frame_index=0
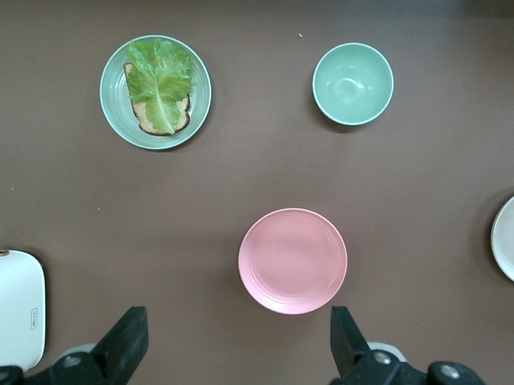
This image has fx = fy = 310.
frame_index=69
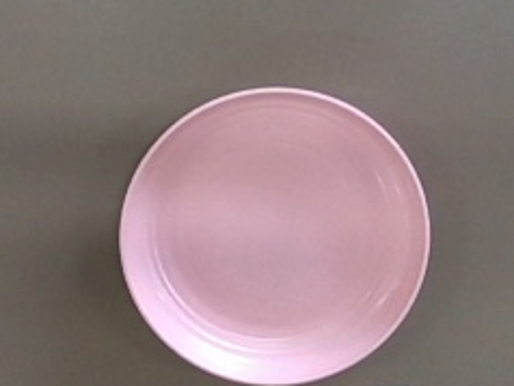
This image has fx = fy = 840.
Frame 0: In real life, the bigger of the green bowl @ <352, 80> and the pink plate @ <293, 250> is the pink plate.
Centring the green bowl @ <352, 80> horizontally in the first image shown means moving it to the left.
